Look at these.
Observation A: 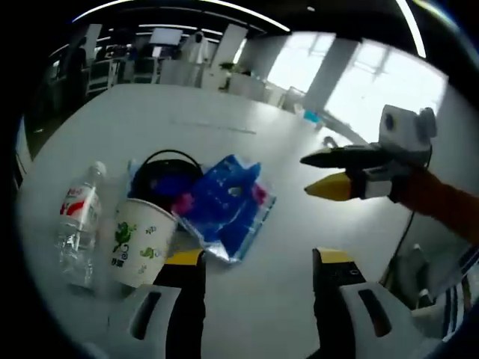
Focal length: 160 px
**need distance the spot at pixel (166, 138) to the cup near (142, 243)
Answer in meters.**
0.296 m

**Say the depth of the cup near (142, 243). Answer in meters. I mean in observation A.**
0.107 m

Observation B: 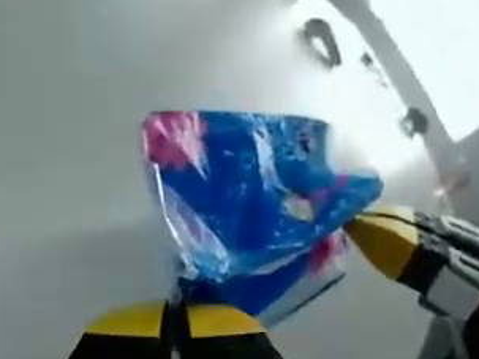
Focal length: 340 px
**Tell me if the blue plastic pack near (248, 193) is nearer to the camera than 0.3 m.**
yes

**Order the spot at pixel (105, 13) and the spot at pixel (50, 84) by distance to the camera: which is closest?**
the spot at pixel (50, 84)

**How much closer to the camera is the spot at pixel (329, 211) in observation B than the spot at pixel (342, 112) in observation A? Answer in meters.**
2.003 m

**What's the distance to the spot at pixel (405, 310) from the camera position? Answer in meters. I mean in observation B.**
0.473 m

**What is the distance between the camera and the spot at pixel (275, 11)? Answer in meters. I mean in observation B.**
0.640 m

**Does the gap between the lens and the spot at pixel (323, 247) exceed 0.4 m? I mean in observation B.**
no

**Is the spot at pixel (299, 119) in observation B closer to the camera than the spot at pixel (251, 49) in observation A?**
yes

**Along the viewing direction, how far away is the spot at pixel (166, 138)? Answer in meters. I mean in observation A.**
0.328 m

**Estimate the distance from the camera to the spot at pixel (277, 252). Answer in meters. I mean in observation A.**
0.225 m

